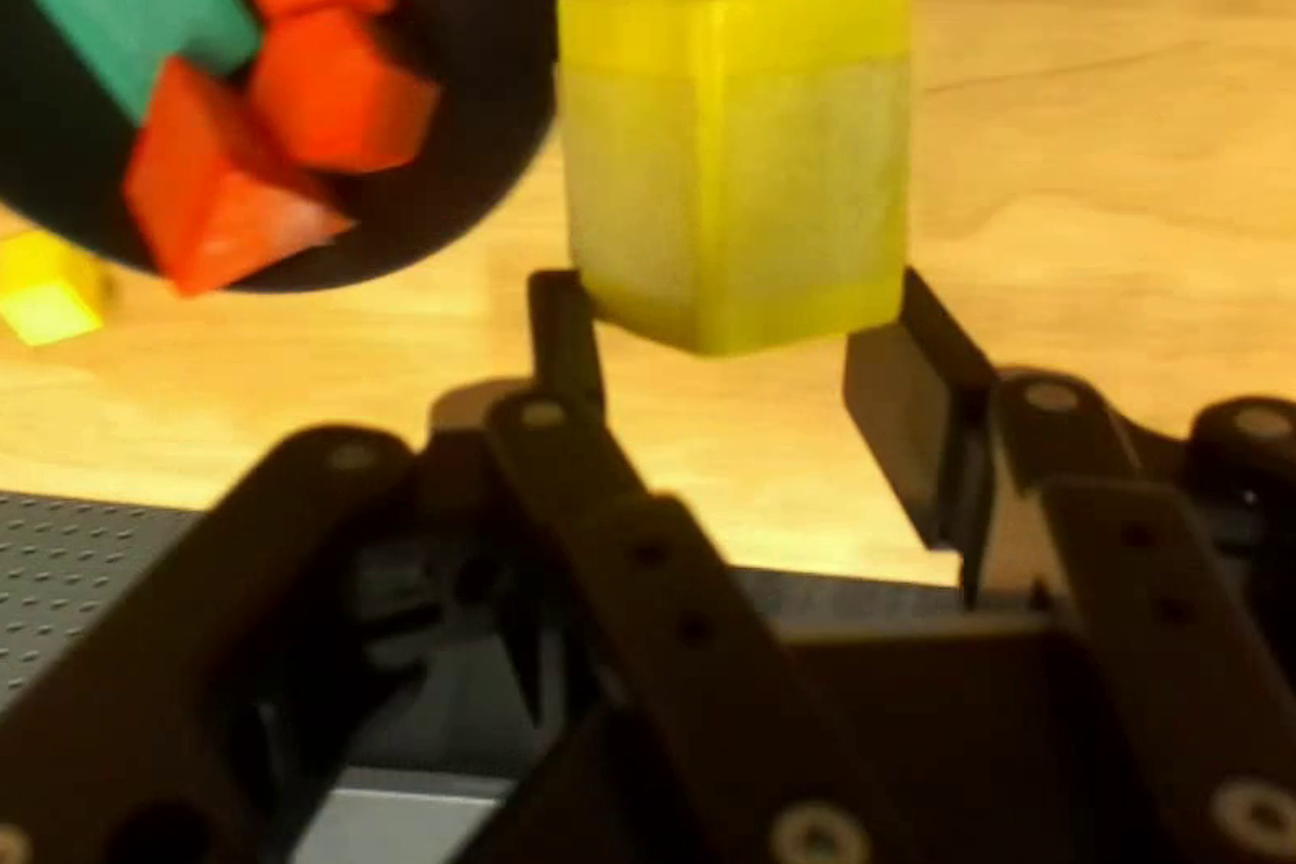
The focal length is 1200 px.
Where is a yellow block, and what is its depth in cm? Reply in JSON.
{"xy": [738, 164], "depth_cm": 13.8}
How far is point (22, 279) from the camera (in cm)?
37.3
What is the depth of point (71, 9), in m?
0.28
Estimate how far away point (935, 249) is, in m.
0.33
